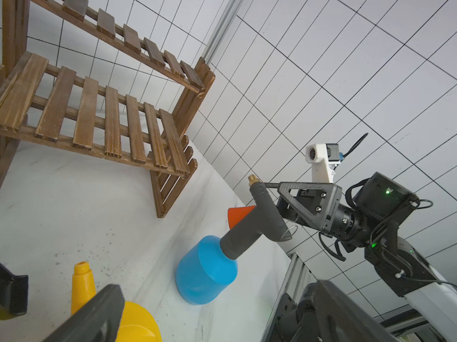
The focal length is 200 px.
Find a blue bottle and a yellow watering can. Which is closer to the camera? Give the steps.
Blue bottle: pixel (207, 271), depth ≈ 33.5 cm
Yellow watering can: pixel (138, 340), depth ≈ 19.8 cm
Comparison: 19.8 < 33.5
Closer: yellow watering can
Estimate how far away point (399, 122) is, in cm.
50.4
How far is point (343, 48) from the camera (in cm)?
53.8
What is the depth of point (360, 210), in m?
0.34
